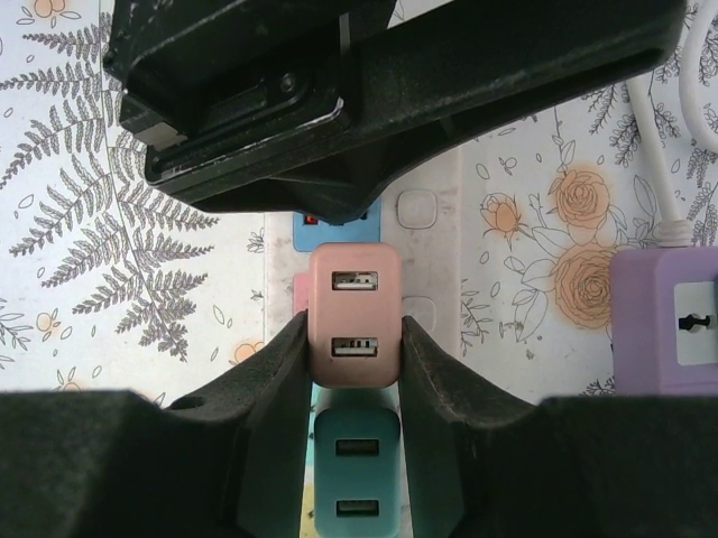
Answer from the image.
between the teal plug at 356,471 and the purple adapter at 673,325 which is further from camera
the purple adapter
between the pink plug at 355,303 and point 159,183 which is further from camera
the pink plug at 355,303
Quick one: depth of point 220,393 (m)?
~0.08m
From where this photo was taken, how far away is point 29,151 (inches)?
~8in
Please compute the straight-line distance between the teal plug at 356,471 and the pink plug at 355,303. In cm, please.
~5cm
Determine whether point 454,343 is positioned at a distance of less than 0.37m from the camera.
yes
